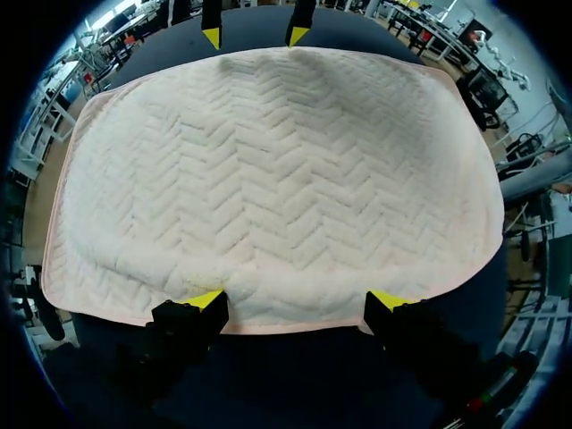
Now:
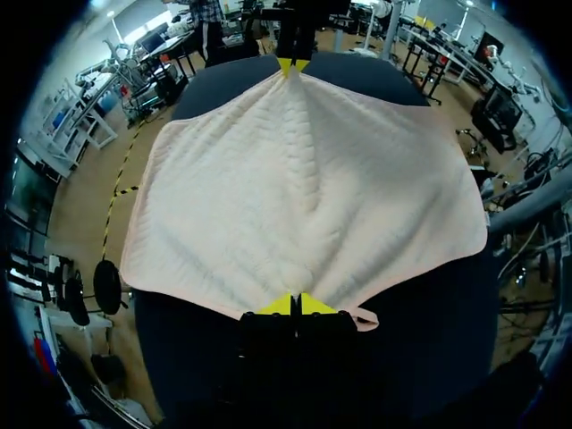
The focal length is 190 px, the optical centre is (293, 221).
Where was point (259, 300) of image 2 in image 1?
hidden
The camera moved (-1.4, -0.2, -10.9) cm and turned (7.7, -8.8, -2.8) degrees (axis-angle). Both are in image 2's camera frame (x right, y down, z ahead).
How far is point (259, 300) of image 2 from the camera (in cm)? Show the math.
In image 1: hidden, so can't triangulate
Estimated depth ≈ 17.0 cm
